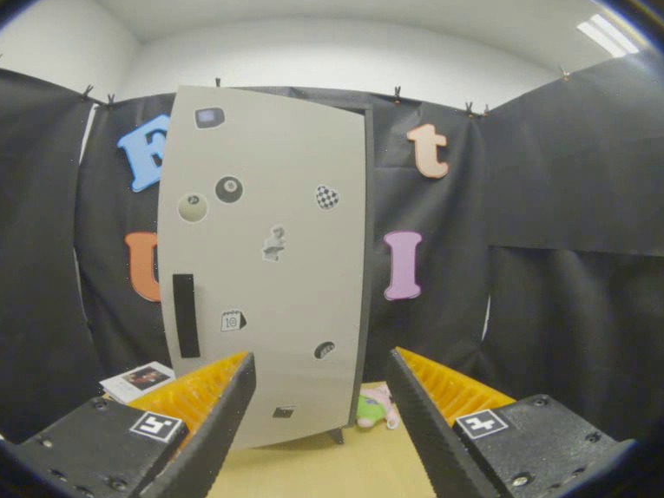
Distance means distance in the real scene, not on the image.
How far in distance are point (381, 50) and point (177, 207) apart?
147.8 centimetres

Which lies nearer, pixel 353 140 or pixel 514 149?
pixel 353 140

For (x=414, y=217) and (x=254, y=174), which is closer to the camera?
(x=254, y=174)

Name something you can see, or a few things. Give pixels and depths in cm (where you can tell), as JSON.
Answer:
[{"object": "shoe cabinet", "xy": [269, 268]}, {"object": "long black handle", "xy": [185, 316], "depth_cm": 33.9}, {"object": "small soft toy", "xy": [378, 409], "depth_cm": 69.5}, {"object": "floor", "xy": [312, 476]}]

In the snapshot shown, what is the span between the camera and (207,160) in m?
0.359

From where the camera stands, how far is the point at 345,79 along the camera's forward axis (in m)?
1.108

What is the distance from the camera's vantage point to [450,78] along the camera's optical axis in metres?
1.187

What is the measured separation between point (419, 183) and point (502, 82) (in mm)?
1124

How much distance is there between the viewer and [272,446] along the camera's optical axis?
0.602 meters

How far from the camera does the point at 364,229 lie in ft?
1.717

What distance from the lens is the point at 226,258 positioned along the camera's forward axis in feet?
1.262

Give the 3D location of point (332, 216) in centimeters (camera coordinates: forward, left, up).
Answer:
(48.2, -0.2, 6.4)

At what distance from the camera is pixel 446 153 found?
116.4cm

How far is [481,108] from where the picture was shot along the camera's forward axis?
1.203 m

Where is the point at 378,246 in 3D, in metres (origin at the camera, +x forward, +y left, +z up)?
(1.116, -0.182, 0.010)

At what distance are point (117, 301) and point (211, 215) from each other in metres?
0.942

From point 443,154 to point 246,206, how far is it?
1.081 meters
